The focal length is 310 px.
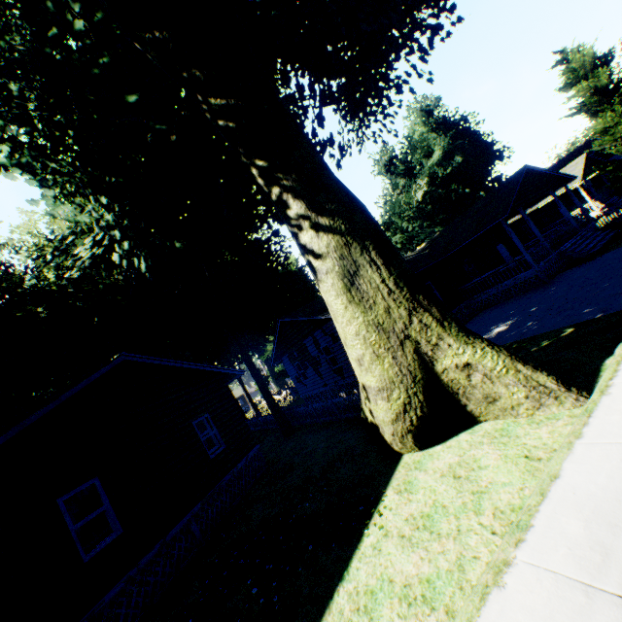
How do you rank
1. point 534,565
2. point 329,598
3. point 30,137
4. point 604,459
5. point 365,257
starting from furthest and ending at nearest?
point 30,137 > point 365,257 > point 329,598 > point 604,459 > point 534,565

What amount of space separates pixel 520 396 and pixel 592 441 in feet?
5.71

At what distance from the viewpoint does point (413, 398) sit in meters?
7.55

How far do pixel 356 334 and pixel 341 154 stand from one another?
719 inches

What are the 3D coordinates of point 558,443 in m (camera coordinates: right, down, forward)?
(4.08, 2.19, 5.13)

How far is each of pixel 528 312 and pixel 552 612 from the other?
534 inches

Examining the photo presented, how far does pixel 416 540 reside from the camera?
4.90m

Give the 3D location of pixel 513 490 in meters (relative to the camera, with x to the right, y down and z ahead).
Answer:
(3.09, 2.73, 4.74)

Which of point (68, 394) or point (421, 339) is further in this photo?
point (68, 394)

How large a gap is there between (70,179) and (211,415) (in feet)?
36.8

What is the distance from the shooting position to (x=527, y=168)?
2022 centimetres

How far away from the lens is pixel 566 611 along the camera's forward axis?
9.44 ft

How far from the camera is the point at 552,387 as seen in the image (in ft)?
19.8

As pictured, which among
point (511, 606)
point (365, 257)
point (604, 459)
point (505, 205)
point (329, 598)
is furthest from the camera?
point (505, 205)

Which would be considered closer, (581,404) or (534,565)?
(534,565)

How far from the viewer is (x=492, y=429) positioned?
6.67m

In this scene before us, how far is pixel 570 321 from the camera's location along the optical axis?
1000 cm

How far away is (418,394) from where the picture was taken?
7.50 metres

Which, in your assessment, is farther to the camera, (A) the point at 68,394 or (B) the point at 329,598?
(A) the point at 68,394

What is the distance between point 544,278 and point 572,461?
16.3 meters

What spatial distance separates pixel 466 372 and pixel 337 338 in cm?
1072

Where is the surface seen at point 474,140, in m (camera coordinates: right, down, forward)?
(26.30, -27.39, 49.94)

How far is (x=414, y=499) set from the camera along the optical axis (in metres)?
5.93
